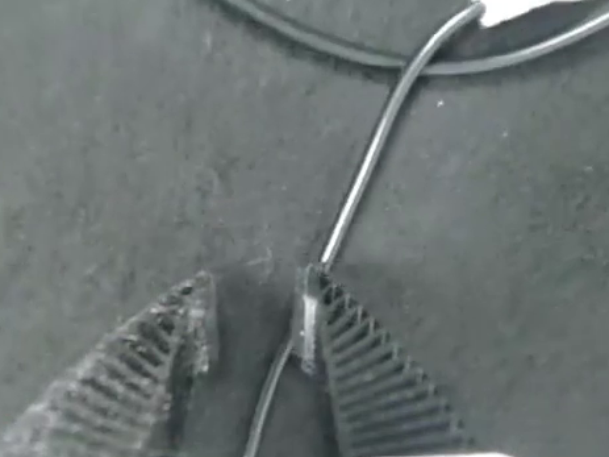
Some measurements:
> Which one is more distant from the lens: the spot at (366, 339) or the spot at (558, 120)?
The spot at (558, 120)
> Can you tell how far the spot at (73, 52) is from the camera? I need it in mm.
115 millimeters
> Estimate the distance that separates the spot at (73, 52) and the spot at (521, 431). I need it in mm.
132 millimeters
> For the spot at (59, 412) and the spot at (521, 431), which is farther from the camera?
The spot at (521, 431)
